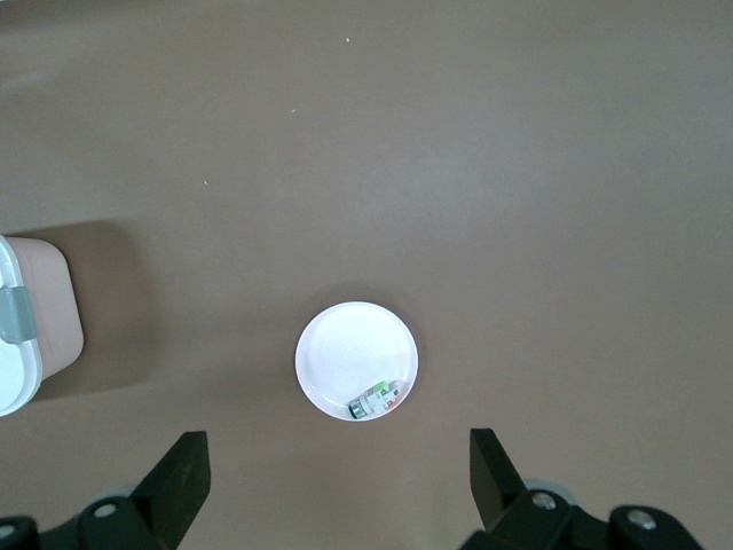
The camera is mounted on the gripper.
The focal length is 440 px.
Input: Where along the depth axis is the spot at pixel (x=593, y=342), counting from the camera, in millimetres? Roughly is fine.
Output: approximately 683 millimetres
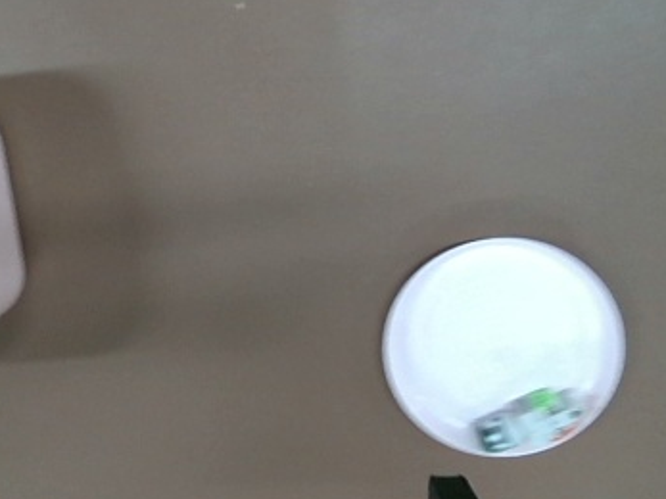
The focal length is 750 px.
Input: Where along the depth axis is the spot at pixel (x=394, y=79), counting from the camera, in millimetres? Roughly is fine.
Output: approximately 596 millimetres
